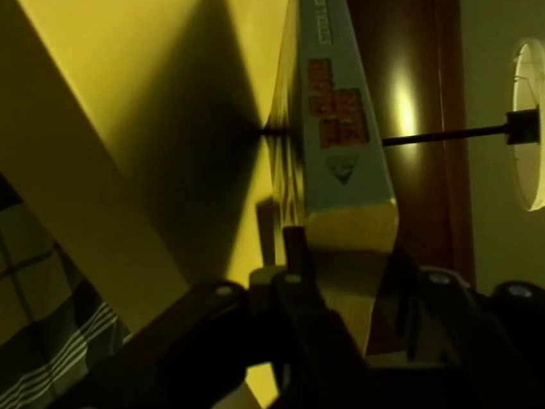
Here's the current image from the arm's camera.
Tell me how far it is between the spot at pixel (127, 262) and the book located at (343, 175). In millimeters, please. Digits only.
101

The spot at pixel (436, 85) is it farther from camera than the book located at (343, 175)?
Yes.

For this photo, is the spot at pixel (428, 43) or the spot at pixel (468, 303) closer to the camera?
spot at pixel (468, 303)

